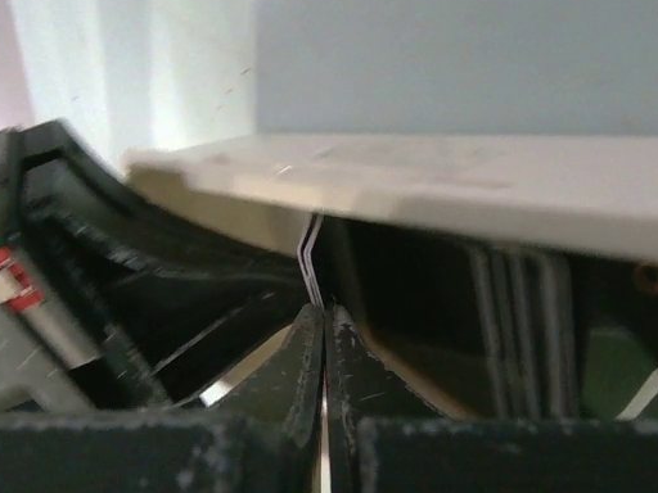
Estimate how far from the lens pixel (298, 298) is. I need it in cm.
21.6 cm
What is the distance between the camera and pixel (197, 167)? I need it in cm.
17.8 cm
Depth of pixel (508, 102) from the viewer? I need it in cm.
15.0 cm
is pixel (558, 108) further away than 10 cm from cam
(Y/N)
Y
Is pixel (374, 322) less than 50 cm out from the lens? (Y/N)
Y
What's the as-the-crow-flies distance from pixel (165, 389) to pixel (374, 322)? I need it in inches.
3.1 in
